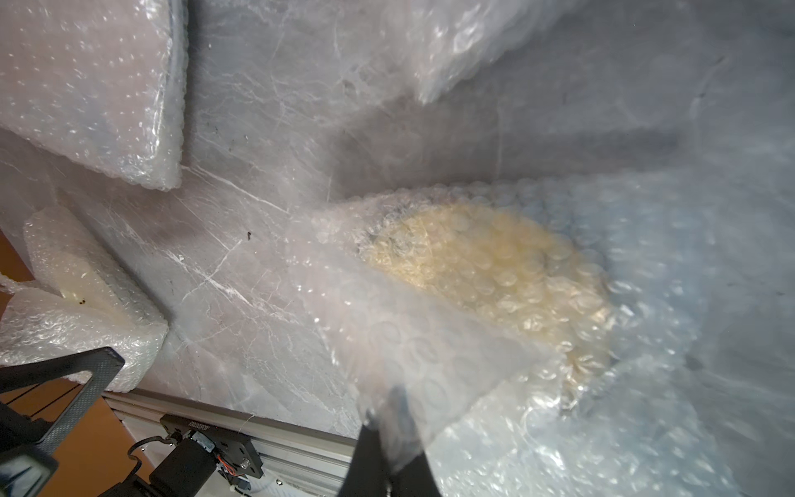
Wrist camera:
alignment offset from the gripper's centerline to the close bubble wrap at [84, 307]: left by 12 inches; down by 4 inches
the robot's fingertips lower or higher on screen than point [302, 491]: higher
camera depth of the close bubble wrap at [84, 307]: 11 inches
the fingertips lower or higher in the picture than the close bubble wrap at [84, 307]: lower
